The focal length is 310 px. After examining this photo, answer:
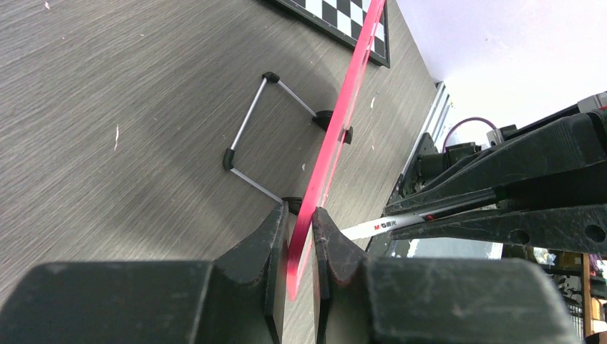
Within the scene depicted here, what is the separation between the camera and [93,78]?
0.934ft

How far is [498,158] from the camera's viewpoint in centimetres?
16.2

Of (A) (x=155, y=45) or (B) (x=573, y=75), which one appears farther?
(B) (x=573, y=75)

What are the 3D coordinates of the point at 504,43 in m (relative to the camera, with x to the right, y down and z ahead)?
(0.466, -0.302, 0.707)

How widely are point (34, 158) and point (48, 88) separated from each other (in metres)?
0.062

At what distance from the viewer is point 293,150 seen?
0.443 m

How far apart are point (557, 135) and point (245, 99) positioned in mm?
330

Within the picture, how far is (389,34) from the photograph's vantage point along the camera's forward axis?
672mm

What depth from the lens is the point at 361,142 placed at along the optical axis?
55.9 cm

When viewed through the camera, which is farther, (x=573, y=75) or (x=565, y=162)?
(x=573, y=75)

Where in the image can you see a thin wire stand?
(249,113)

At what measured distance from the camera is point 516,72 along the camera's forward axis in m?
0.739

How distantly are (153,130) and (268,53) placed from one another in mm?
200

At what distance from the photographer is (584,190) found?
14.4 centimetres

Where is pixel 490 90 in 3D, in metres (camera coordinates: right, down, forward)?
(0.489, -0.217, 0.800)

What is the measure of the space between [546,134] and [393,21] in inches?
25.46

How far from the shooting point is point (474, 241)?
853mm

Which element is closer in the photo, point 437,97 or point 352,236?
point 352,236
